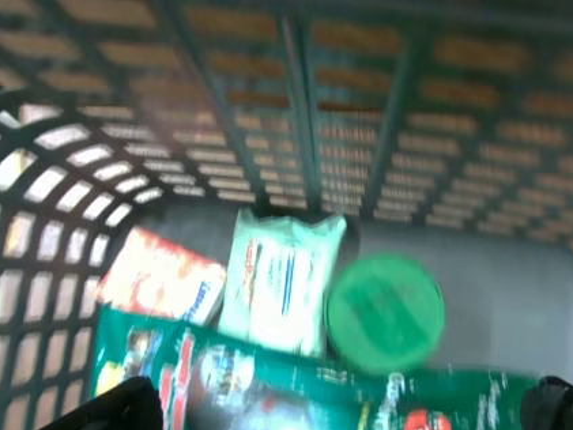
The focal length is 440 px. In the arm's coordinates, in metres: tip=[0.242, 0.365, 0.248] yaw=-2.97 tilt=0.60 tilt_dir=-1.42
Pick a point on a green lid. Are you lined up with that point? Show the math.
Green lid: pixel (384, 302)
Spot straight below the gripper: (341, 345)
Offset right in the image ≈ 0.022 m
Offset up in the image ≈ 0.024 m
Image right, in the arm's axes = (cos(yaw), sin(yaw)) = (cos(-2.97), sin(-2.97)) = (-0.985, -0.171)
Image up, in the arm's axes = (-sin(yaw), cos(yaw)) = (0.171, -0.985)
Move = offset right × image right + offset up × image up = 0.022 × (-0.985, -0.171) + 0.024 × (0.171, -0.985) = (-0.018, -0.027) m
Goal = tip + move = (0.242, 0.365) + (-0.018, -0.027) = (0.224, 0.338) m
Length of the move = √((-0.018)² + (-0.027)²) = 0.032 m
Lined up (within 0.02 m)? 0.032 ≥ 0.02, so no
